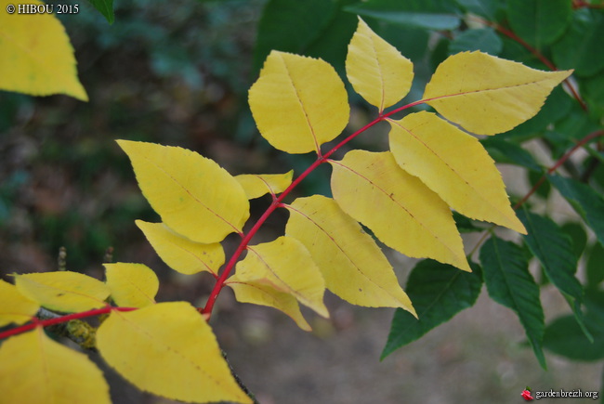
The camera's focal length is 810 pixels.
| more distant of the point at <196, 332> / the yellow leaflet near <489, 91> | The yellow leaflet near <489, 91> |
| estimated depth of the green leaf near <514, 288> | 42.7 centimeters |
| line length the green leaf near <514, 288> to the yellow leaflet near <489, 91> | 11.2 centimeters |
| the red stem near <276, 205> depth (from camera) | 38.2 centimeters |
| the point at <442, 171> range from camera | 36.7 centimeters |
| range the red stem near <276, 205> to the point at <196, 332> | 8.6 centimeters |
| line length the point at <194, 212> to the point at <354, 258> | 7.5 centimeters |
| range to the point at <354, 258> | 36.9 centimeters |
